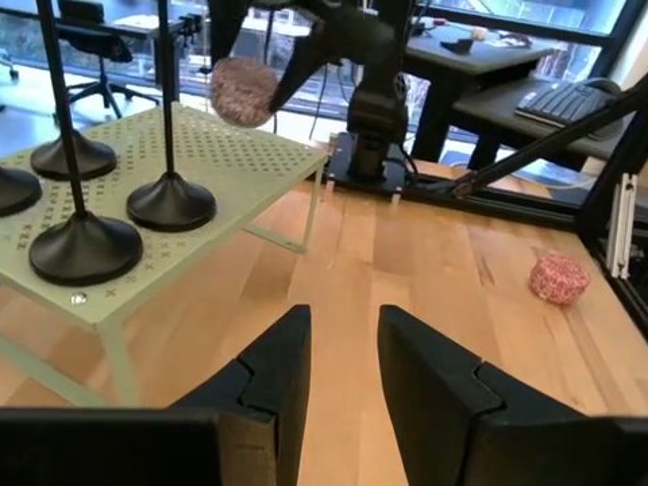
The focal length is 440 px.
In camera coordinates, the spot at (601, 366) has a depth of 48.5 centimetres.
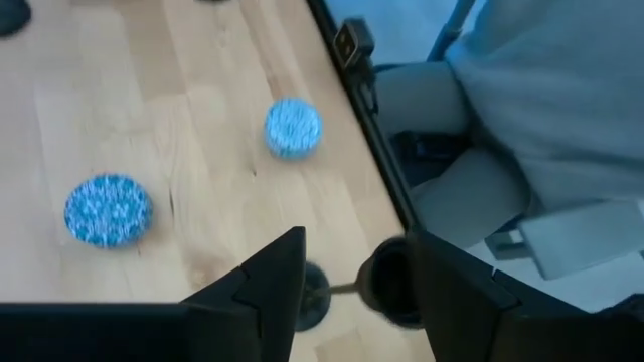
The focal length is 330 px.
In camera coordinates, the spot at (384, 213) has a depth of 39.3 centimetres.
